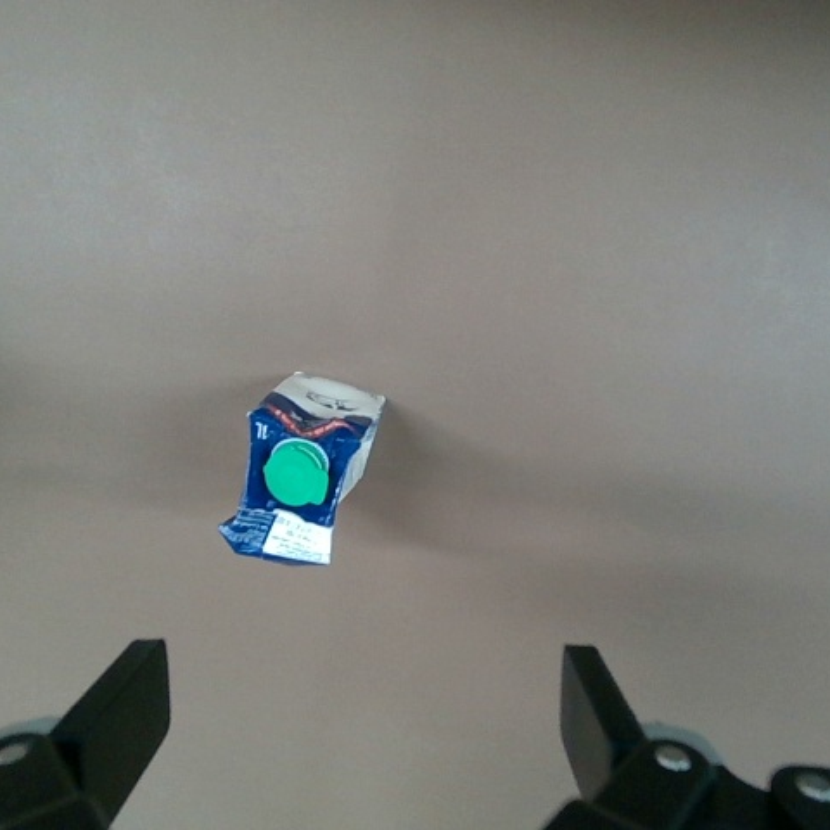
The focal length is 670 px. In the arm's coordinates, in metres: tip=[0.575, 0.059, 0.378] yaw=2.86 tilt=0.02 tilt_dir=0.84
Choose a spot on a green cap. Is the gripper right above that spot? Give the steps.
Green cap: at (293, 474)
Going straight down, the gripper lands at: (401, 427)
Offset right in the picture ≈ -0.052 m
Offset up in the picture ≈ 0.007 m (measured parallel to the ground, though from here the point appears below the landing spot)
Picture right, in the arm's axes = (cos(yaw), sin(yaw)) = (cos(2.86), sin(2.86)) = (-0.961, 0.278)
Picture up, in the arm's axes = (-sin(yaw), cos(yaw)) = (-0.278, -0.961)
Move = offset right × picture right + offset up × picture up = -0.052 × (-0.961, 0.278) + 0.007 × (-0.278, -0.961) = (0.048, -0.021) m
New position = tip + move = (0.575, 0.059) + (0.048, -0.021) = (0.623, 0.038) m
Distance to move = √(0.048² + (-0.021)²) = 0.052 m
Lined up (within 0.02 m)? 0.052 ≥ 0.02, so no
